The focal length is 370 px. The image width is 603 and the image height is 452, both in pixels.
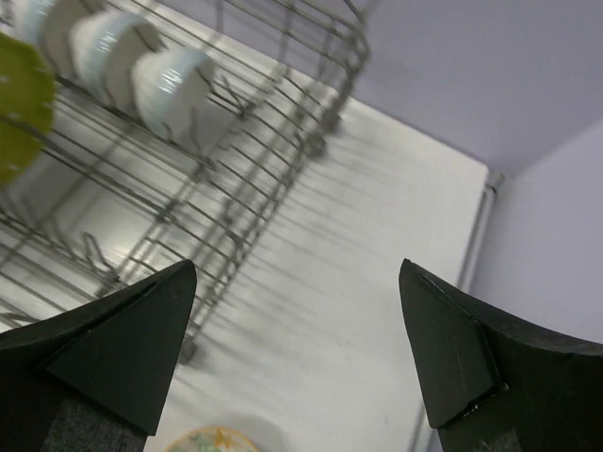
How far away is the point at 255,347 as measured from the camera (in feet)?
1.50

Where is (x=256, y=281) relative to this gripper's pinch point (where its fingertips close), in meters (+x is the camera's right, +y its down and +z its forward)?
(-0.064, 0.056, 0.336)

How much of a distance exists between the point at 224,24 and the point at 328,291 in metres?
0.43

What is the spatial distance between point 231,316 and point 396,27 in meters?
0.42

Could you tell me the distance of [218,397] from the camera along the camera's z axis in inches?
17.03

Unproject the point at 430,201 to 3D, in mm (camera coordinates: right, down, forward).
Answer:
(185, -34, 568)

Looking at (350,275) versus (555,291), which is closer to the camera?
(555,291)

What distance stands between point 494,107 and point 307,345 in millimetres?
406

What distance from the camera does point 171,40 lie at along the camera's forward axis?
1.855 ft

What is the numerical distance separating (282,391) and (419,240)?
28.2 cm

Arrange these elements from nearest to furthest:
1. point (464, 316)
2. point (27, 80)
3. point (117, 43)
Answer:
1. point (464, 316)
2. point (27, 80)
3. point (117, 43)

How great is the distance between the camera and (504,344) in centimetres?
7.0

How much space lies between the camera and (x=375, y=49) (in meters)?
0.50

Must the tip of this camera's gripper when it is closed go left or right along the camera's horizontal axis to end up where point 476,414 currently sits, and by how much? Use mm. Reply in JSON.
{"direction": "right", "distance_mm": 42}

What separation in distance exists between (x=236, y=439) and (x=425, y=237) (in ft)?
1.19

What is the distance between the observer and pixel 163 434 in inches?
16.15

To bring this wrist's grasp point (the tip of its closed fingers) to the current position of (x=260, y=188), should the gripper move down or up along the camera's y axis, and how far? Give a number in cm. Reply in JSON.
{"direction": "up", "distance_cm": 6.7}

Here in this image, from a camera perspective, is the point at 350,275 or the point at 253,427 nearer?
the point at 253,427

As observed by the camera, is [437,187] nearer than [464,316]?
No

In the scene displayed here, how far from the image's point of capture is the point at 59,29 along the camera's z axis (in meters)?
0.43

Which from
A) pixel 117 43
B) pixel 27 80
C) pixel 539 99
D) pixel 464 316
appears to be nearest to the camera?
pixel 464 316

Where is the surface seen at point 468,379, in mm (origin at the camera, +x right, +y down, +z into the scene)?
(36, 36, 84)

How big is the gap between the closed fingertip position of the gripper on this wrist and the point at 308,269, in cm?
35.6

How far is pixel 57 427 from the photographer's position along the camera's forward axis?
0.236ft

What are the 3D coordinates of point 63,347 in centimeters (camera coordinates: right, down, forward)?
(-4.8, 2.4, 7.1)

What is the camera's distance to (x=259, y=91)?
0.56m

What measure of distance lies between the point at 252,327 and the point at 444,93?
0.41m
